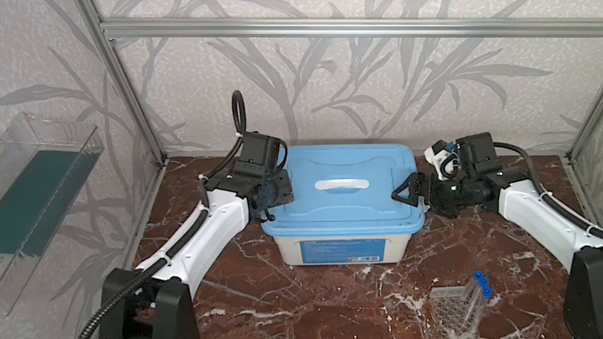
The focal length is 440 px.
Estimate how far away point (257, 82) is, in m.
1.103
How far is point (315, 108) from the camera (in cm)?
116.8
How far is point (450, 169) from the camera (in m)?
0.868
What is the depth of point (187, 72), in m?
1.075
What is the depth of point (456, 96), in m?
1.142
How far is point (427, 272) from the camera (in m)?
1.005
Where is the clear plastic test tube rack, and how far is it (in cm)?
(458, 314), 91.1 cm
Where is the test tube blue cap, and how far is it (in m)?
(482, 282), 0.804 m
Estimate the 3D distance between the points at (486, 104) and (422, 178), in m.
0.434
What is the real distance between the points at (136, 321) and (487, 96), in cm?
96.8
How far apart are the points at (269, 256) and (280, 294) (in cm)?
10.5
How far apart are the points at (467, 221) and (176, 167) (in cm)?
80.2
